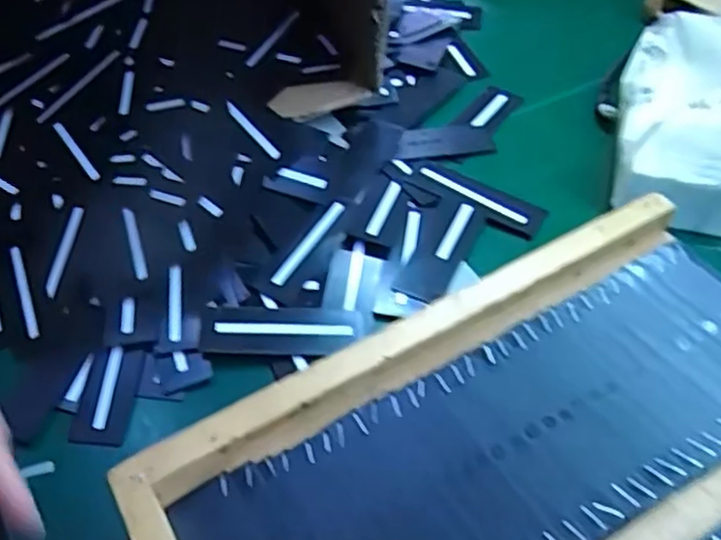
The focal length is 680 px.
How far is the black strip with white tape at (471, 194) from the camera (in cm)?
44.6
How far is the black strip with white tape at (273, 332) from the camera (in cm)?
38.3
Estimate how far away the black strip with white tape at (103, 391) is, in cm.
37.3
